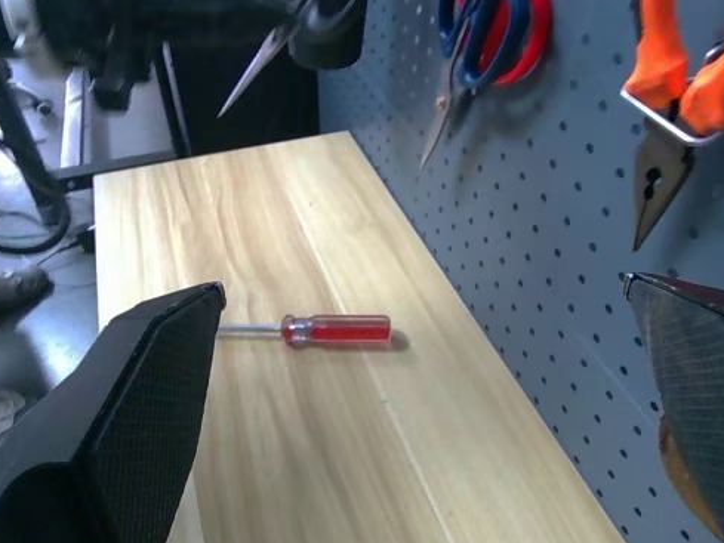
**Question:** Please tell me the depth of the spot at pixel (370,487) as seen from the camera. Tell me briefly.
**Answer:** Approximately 37.5 centimeters.

**Question:** Checking: how far is the spot at pixel (600,12) from my camera right now? Tell me briefly.
**Answer:** Roughly 26.3 centimeters.

**Question:** Give me the range from the camera to the spot at pixel (416,80). Tell me briefly.
**Answer:** Estimated at 47.5 centimeters.

**Question:** Along the viewing direction, how far away is the spot at pixel (28,302)? Tell me briefly.
**Answer:** Roughly 140.8 centimeters from the viewpoint.

**Question:** Depth of the spot at pixel (532,423) from the viewer? Tell me briefly.
**Answer:** About 41.0 centimeters from the camera.

**Question:** How far is the spot at pixel (384,90) from where the picture was taken? Tell me briefly.
**Answer:** About 55.6 centimeters from the camera.

**Question:** In the actual world, the spot at pixel (532,423) is how far from the spot at pixel (600,12)? Tell me briefly.
**Answer:** Best guess: 27.0 centimeters.

**Question:** what is distance of the spot at pixel (489,225) to the camera
Tell me briefly.
**Answer:** Roughly 41.8 centimeters from the viewpoint.

